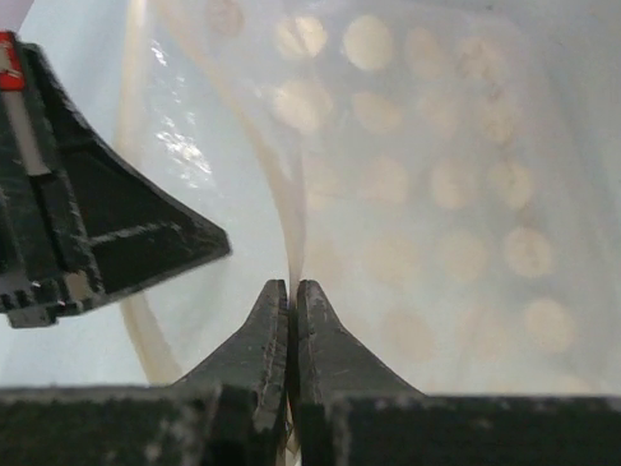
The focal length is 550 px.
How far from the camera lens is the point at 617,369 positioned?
0.288m

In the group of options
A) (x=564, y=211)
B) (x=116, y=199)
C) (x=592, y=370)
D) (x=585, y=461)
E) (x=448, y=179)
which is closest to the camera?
(x=585, y=461)

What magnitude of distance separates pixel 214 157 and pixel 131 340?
0.156 m

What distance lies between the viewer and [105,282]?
0.686ft

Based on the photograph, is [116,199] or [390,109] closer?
[116,199]

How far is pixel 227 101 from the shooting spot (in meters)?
0.455

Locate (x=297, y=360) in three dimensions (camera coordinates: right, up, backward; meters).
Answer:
(-0.002, -0.023, -0.097)

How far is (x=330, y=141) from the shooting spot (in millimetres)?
405

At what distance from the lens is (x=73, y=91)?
1.788 feet

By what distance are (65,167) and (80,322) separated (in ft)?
0.874

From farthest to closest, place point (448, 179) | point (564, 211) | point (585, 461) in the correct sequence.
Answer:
1. point (448, 179)
2. point (564, 211)
3. point (585, 461)

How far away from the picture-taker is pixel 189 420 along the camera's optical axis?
0.034 m

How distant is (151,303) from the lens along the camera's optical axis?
1.361 ft

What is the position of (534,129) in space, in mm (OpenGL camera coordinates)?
(142, 66, -351)

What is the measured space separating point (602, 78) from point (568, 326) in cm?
15.9

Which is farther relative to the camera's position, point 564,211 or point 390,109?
point 390,109

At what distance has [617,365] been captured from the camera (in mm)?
288

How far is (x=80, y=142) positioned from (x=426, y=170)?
23.1 cm

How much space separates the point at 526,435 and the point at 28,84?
7.61 inches

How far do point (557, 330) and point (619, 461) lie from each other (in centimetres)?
30.0

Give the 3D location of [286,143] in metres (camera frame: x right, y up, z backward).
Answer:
(-0.019, 0.068, -0.419)

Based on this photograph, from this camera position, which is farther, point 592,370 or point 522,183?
point 522,183

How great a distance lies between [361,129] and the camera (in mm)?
398
